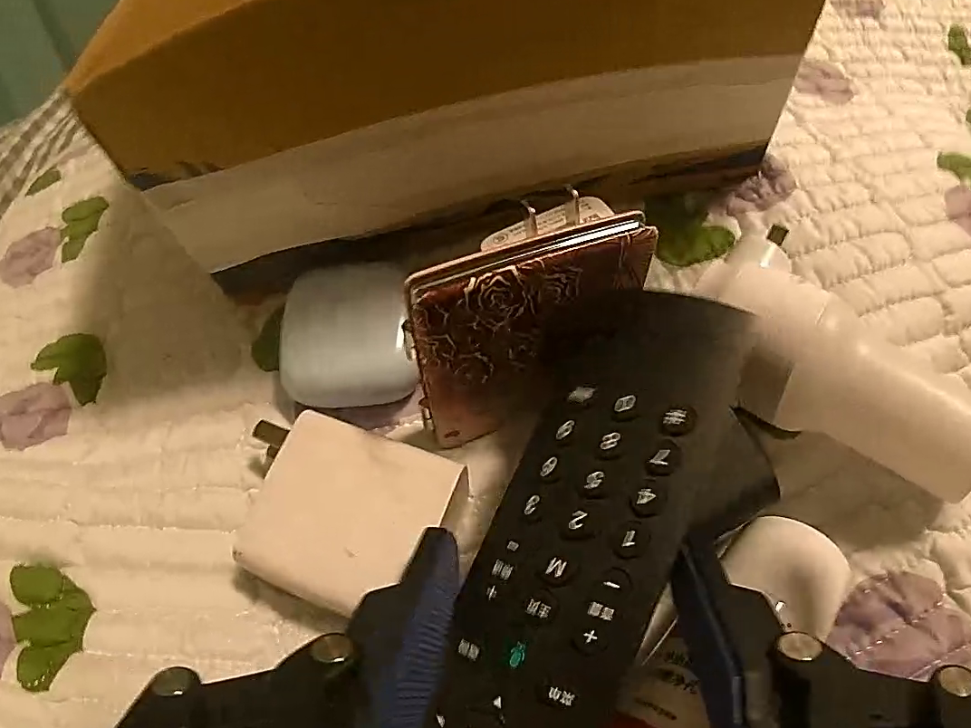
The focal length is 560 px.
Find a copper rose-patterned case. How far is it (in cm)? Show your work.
Pixel: (512, 326)
Edge pixels: (419, 371), (656, 240)
Size in the image = sqrt((656 - 419)^2 + (371 - 240)^2) = 271 px
Physical size: about 6.8 cm
Depth = focal length * physical size / size in the image = 560 * 6.8 / 271 = 14.1 cm
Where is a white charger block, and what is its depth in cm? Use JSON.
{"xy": [349, 507], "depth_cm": 12.9}
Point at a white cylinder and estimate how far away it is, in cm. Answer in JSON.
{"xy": [865, 398], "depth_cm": 13.1}
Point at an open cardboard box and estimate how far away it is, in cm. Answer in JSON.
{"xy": [448, 45], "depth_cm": 11.2}
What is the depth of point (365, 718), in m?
0.065
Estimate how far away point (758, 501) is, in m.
0.131
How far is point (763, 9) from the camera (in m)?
0.123
